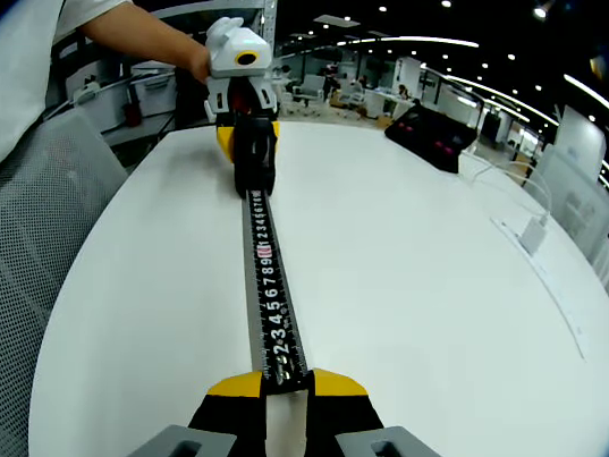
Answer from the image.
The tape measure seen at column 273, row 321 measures 3 centimeters across.
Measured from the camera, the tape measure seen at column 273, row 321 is 14 centimeters away.
